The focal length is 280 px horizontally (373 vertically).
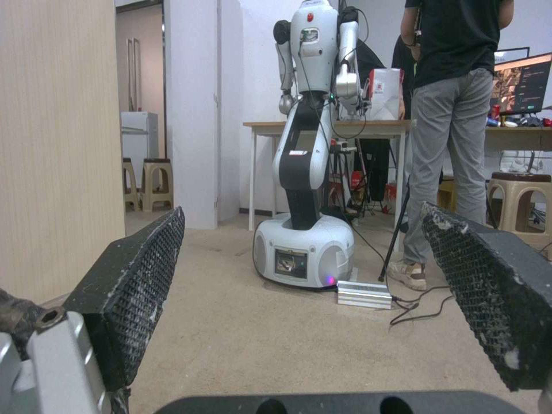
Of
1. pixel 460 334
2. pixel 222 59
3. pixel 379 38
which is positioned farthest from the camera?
pixel 379 38

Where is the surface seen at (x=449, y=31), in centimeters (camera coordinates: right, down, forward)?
(79.4, -60.4, 127.7)

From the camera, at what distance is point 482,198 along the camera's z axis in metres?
1.336

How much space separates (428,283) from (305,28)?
48.10 inches

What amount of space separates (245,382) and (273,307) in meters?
0.412

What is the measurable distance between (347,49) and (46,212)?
1485mm

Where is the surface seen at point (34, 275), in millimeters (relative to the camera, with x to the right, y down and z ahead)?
(-967, 207, 1114)

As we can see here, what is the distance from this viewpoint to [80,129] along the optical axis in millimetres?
1285

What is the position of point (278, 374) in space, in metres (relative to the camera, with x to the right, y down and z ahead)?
(0.004, 0.393, 0.874)

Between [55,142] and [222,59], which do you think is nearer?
[55,142]

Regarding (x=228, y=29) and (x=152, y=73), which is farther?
(x=152, y=73)

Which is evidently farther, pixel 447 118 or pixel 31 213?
pixel 447 118

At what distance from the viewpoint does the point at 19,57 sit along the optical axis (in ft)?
3.478

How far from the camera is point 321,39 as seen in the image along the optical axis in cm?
150.2

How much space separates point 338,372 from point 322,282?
19.98 inches

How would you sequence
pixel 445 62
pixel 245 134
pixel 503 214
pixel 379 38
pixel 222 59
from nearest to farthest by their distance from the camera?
pixel 445 62
pixel 503 214
pixel 222 59
pixel 245 134
pixel 379 38

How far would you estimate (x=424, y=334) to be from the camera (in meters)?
1.077

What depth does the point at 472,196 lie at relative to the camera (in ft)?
4.404

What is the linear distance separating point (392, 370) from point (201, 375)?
60.5cm

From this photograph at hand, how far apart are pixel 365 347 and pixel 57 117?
4.690 ft

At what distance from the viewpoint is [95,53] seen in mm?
1335

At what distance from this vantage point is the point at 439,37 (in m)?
1.312

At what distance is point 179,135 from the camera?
2328mm
